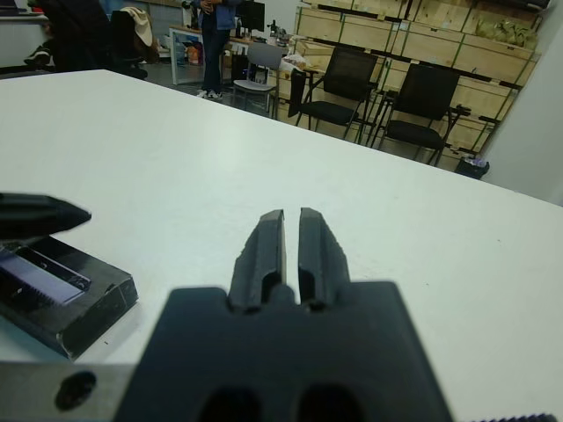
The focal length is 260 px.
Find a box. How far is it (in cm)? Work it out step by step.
Pixel: (62, 294)
Edges: (36, 338), (79, 251)
Span in the image = sqrt((79 - 36)^2 + (338 - 251)^2) = 97 px
True span ≈ 6.0 cm
Distance from the camera = focal length * true span / span in the image = 260 * 6.0 / 97 = 16.1 cm
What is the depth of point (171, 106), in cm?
57.6
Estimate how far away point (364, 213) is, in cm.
34.4
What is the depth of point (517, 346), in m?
0.21
